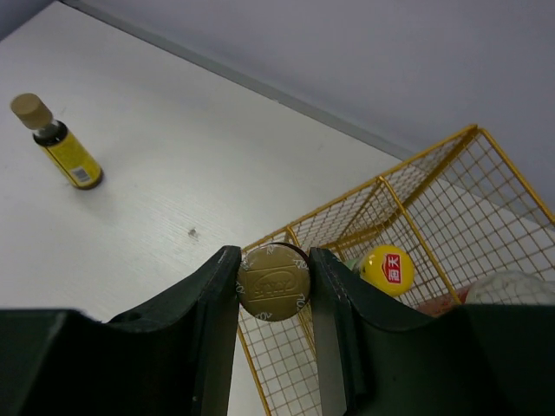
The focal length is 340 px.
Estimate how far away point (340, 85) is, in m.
0.516
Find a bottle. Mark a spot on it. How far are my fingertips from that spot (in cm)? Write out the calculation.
Where the fingertips would meet: at (274, 254), depth ~ 14.9 cm
Bottle: at (53, 136), depth ~ 37.5 cm
Forward = object depth - fingertip depth = 37.5 - 14.9 = 22.6 cm
Right of the fingertips ~ -24.6 cm
Down from the fingertips ~ -9.9 cm
Total distance = sqrt(forward**2 + right**2 + down**2) = sqrt(22.6**2 + (-24.6)**2 + (-9.9)**2) = 34.8 cm
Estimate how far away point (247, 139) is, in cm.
52.1
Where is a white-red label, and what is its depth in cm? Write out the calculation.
Location: (392, 260)
Opposite edges: (391, 254), (391, 282)
Size in the image = 282 - 254 = 28 px
Physical size ~ 1.8 cm
Depth = focal length * physical size / size in the image = 340 * 1.8 / 28 = 21.9 cm
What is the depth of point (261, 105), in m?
0.553
